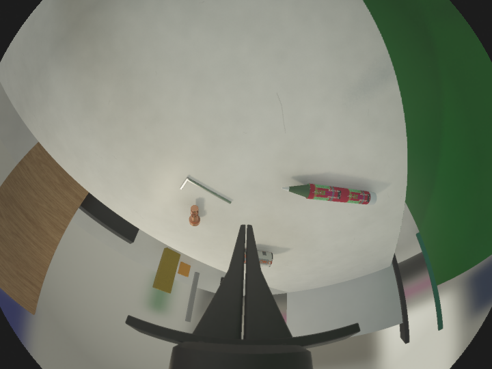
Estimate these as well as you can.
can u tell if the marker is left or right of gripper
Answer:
right
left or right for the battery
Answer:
right
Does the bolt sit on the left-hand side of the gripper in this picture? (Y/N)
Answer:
Y
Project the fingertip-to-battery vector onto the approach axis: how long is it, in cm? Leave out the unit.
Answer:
10.8
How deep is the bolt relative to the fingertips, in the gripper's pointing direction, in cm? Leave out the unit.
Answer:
8.4
